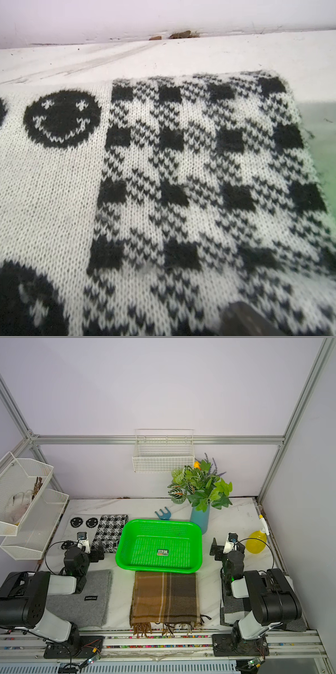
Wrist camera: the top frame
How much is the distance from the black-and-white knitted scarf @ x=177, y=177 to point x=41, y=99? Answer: ~12.6 centimetres
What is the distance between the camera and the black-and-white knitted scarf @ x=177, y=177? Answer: ~18.1 centimetres
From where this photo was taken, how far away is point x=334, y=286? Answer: ~13.0 centimetres
